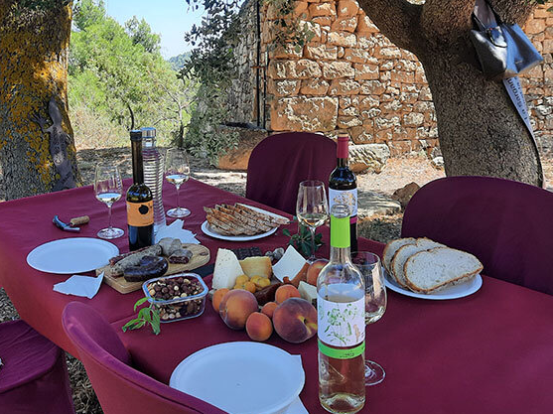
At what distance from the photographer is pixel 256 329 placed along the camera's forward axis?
111 centimetres

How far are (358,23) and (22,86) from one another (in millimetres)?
4186

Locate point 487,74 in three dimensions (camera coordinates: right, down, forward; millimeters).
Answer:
(1287, -808, 2976)

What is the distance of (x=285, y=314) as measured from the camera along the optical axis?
3.62ft

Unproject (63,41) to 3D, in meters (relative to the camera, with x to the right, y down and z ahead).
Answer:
(-1.69, -1.32, 3.74)

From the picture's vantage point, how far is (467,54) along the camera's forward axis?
3.03 m

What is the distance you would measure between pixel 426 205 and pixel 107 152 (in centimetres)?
587

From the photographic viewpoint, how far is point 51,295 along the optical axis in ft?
4.53

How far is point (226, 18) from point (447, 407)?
3954mm

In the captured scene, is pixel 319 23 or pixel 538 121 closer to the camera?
pixel 319 23

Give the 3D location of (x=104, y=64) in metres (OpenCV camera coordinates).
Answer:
(-4.65, -3.87, 12.82)

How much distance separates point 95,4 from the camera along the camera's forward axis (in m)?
15.0

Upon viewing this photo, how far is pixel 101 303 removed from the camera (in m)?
1.33

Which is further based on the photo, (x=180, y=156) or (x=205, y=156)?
(x=205, y=156)

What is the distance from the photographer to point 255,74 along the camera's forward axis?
20.0ft

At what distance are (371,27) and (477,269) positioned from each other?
17.8 feet

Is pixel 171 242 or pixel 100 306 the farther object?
pixel 171 242

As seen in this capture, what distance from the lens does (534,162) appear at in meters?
3.17

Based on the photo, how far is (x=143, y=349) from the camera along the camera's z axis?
109 cm

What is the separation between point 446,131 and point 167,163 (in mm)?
2001

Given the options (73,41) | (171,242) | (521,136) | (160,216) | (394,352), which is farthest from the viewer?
(73,41)

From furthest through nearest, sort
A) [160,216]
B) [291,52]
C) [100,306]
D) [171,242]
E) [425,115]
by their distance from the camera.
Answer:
[425,115] > [291,52] > [160,216] > [171,242] > [100,306]

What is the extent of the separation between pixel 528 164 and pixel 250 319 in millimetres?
2685
